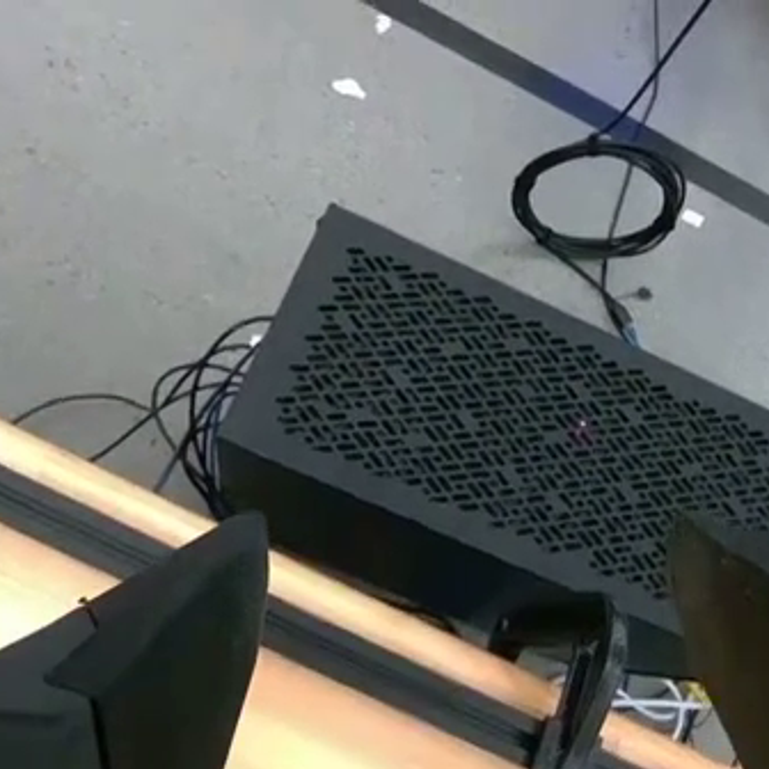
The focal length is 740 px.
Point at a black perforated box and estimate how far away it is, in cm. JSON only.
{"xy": [470, 454], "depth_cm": 64.9}
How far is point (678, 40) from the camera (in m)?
1.62
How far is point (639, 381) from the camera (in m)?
0.70
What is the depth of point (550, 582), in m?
0.64
